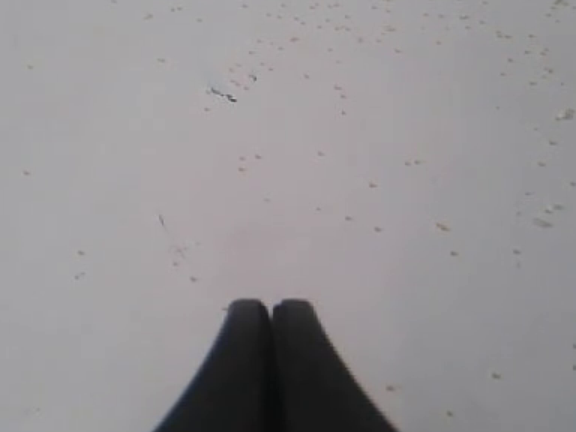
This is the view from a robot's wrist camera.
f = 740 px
more remote of point (447, 57) and point (140, 245):
point (447, 57)
distance camera to point (159, 68) (inches):
12.7
deeper of point (255, 56) and point (23, 209):
point (255, 56)
distance camera to point (371, 273) (inches):
10.2
